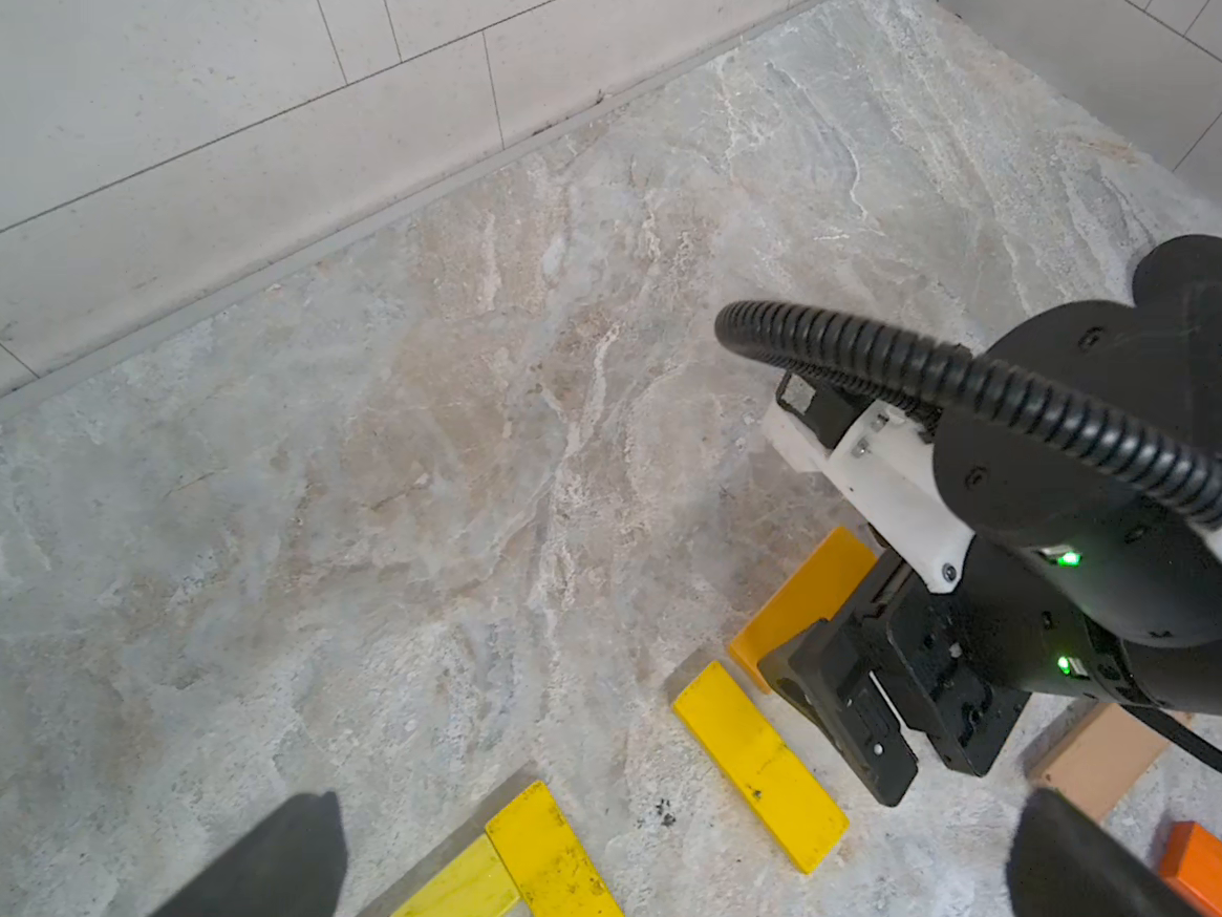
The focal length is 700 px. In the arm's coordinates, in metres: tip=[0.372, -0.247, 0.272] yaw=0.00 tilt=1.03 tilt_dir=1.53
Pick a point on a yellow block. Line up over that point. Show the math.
Yellow block: pixel (792, 806)
Going straight down, the gripper lands at: (630, 865)
Gap right in the image ≈ 0.071 m
Gap up in the image ≈ 0.021 m
Image right, in the arm's axes = (cos(yaw), sin(yaw)) = (cos(0.00), sin(0.00)) = (1.000, 0.000)
Image up, in the arm's axes = (-sin(yaw), cos(yaw)) = (0.000, 1.000)
Move = gap right × image right + gap up × image up = 0.071 × (1.000, 0.000) + 0.021 × (0.000, 1.000) = (0.071, 0.021) m
Goal = tip + move = (0.372, -0.247) + (0.071, 0.021) = (0.443, -0.226) m
Distance to move = √(0.071² + 0.021²) = 0.074 m
Lined up already (within 0.02 m)? 0.074 ≥ 0.02, so no
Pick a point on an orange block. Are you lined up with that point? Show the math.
Orange block: pixel (1204, 871)
Going straight down, the gripper lands at: (630, 865)
Gap right in the image ≈ 0.264 m
Gap up in the image ≈ -0.003 m
Image right, in the arm's axes = (cos(yaw), sin(yaw)) = (cos(0.00), sin(0.00)) = (1.000, 0.000)
Image up, in the arm's axes = (-sin(yaw), cos(yaw)) = (0.000, 1.000)
Move = gap right × image right + gap up × image up = 0.264 × (1.000, 0.000) + (-0.003) × (0.000, 1.000) = (0.264, -0.003) m
Goal = tip + move = (0.372, -0.247) + (0.264, -0.003) = (0.636, -0.250) m
Distance to move = √(0.264² + (-0.003)²) = 0.264 m
Lined up (within 0.02 m)? 0.264 ≥ 0.02, so no
